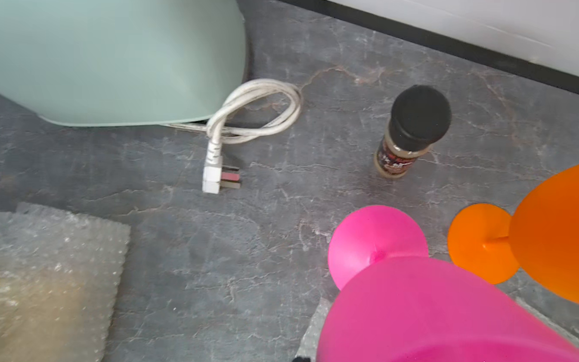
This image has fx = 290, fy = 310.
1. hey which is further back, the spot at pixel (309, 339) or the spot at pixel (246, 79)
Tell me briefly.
The spot at pixel (246, 79), I'd say.
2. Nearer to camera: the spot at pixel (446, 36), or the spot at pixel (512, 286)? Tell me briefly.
That's the spot at pixel (512, 286).
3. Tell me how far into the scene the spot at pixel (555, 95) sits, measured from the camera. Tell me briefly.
It's roughly 29.5 cm from the lens.
